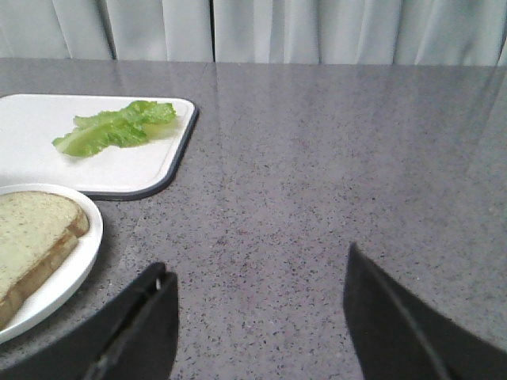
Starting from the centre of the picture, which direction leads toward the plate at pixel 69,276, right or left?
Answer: Left.
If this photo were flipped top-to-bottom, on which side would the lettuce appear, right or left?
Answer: Left.
